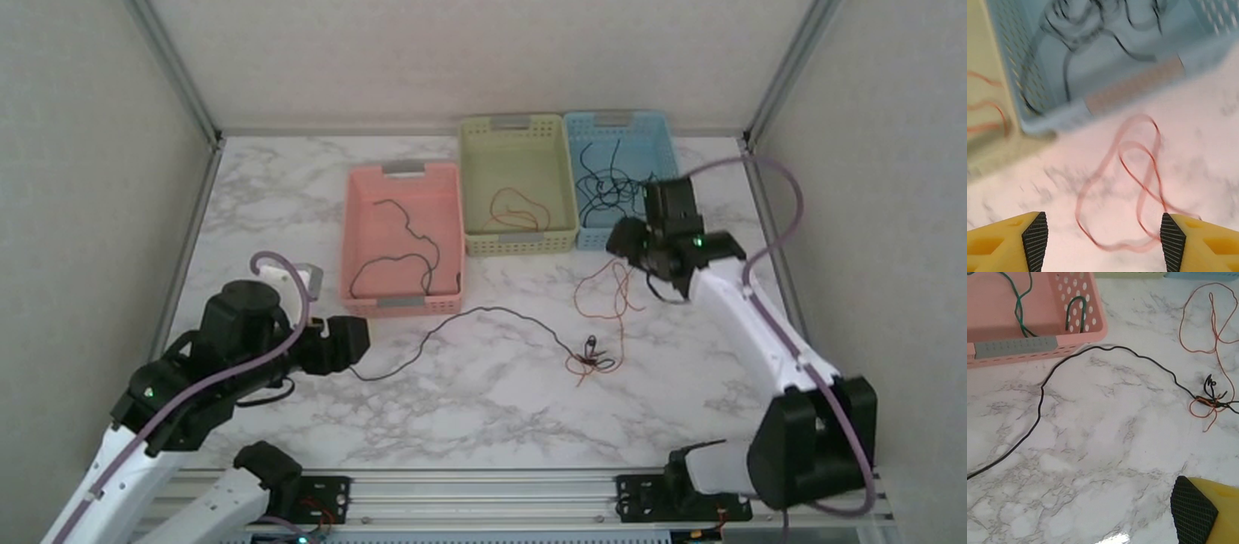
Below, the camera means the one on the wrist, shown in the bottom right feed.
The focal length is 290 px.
Query: Tool tip moves 40 cm along its heading. Still short of the knot near (1212, 402) afterwards?
Result: No.
Query: Would you say the knot near (1212, 402) is left or right of the gripper?
Result: Right.
